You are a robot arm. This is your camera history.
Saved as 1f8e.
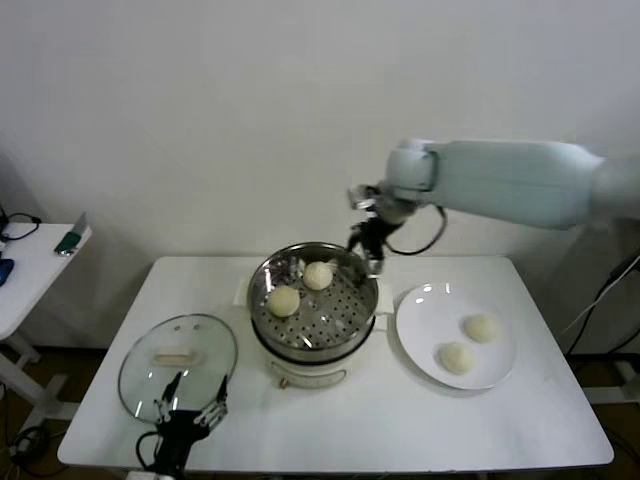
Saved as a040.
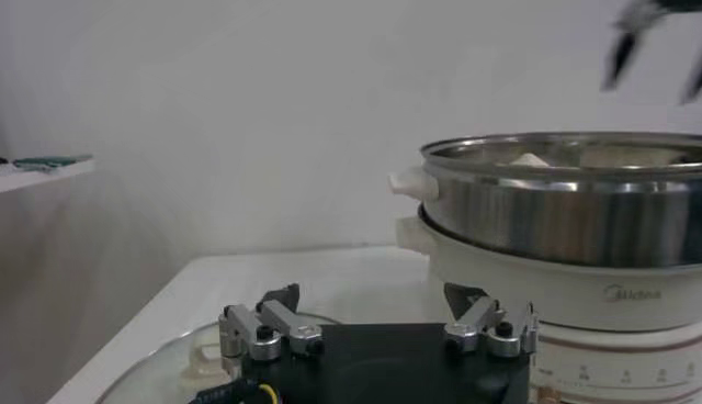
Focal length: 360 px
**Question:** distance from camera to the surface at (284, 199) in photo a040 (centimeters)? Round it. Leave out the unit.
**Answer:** 68

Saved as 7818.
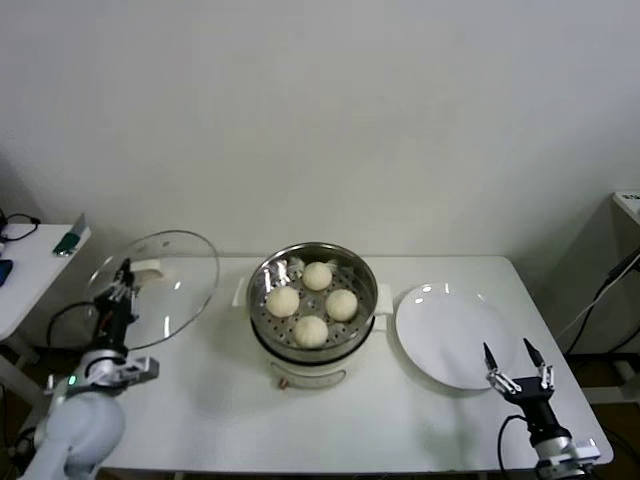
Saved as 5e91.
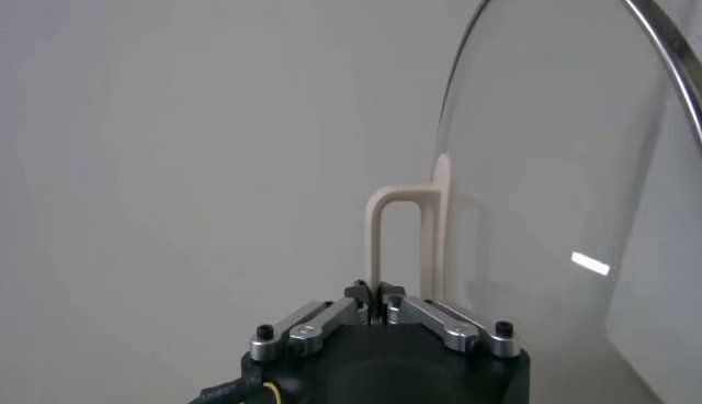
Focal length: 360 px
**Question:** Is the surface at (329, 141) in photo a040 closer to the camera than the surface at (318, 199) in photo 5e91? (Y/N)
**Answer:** N

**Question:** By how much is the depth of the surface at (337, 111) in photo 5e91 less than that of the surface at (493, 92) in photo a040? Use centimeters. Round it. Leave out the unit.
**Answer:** 12

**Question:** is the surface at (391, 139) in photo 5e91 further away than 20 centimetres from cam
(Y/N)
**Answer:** Y

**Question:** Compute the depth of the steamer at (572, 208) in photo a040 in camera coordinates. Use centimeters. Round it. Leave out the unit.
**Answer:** 25

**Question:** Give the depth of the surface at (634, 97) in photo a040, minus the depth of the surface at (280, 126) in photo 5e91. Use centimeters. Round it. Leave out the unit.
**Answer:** 11

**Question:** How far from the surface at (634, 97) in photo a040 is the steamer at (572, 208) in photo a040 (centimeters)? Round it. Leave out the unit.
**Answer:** 56

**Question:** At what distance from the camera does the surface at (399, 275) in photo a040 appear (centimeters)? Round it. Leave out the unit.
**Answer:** 59

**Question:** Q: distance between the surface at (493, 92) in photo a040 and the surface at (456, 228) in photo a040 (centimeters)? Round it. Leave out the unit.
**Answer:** 41

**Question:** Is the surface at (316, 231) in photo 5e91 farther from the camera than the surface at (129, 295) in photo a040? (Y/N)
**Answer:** N

